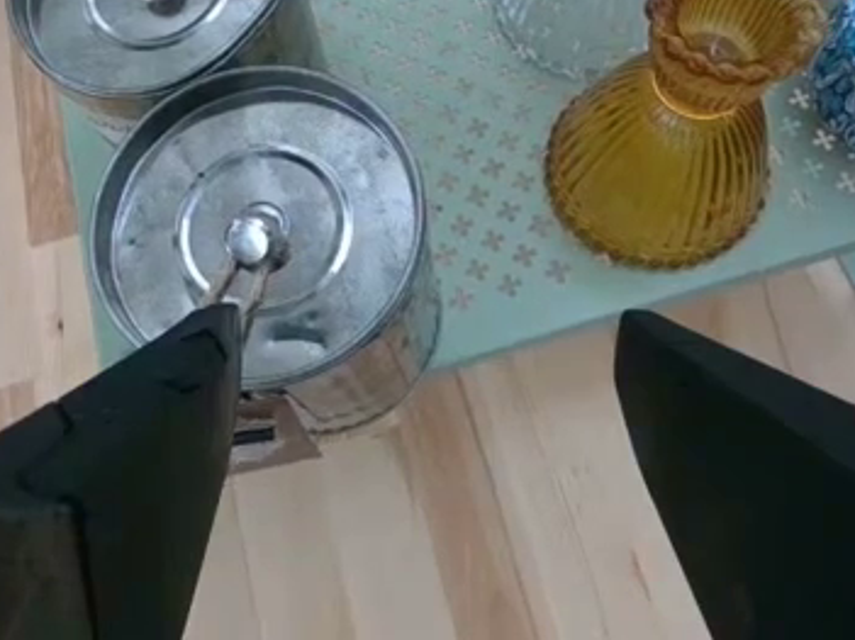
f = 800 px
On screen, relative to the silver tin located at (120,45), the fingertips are lower.
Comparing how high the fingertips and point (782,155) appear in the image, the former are lower.
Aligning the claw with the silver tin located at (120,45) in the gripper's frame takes 7.0 centimetres to the left and 2.3 centimetres up.
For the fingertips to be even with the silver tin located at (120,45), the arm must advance 10.4 centimetres.
